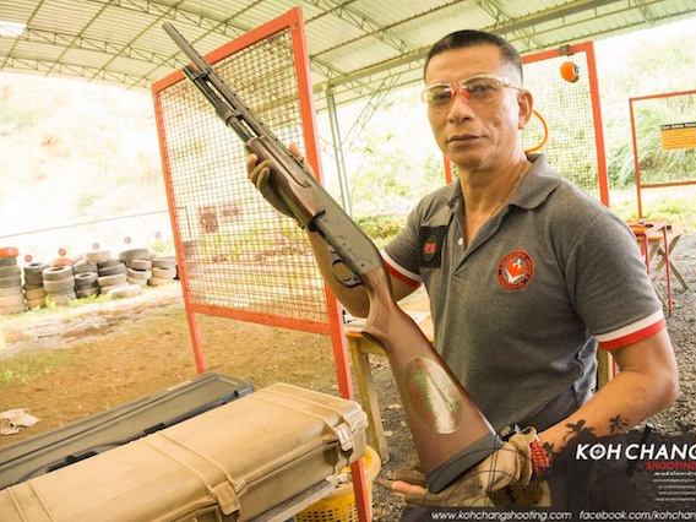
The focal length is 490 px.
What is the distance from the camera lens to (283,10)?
10.4 m

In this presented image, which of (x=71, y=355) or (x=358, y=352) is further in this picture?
(x=71, y=355)

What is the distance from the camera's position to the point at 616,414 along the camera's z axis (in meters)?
1.11

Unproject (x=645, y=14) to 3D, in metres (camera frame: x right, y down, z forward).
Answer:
(6.27, -5.21, 10.39)

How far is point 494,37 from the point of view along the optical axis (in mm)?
1495

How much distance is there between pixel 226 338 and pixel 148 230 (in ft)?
35.4

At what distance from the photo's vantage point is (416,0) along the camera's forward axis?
9772 millimetres

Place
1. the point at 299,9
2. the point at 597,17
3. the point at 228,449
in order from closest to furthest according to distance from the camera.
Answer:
the point at 228,449 < the point at 299,9 < the point at 597,17

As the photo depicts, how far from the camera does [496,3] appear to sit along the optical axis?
967 cm

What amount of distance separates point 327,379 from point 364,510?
2706mm

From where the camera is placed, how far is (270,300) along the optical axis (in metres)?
2.44

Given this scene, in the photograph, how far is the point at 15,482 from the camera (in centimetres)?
159

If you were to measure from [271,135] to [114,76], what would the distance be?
1465 cm

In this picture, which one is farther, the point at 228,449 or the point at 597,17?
the point at 597,17

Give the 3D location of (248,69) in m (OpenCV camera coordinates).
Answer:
(-0.46, -0.89, 2.30)

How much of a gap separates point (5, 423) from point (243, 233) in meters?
3.73

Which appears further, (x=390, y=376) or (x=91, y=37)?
(x=91, y=37)

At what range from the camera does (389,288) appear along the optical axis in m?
1.48

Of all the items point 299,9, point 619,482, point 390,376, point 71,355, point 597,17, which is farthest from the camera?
point 597,17

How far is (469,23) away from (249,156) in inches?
402

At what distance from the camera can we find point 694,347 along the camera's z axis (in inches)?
162

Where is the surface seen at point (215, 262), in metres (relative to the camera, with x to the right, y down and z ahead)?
(-0.76, 0.01, 2.85)

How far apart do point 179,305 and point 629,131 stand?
45.9 ft
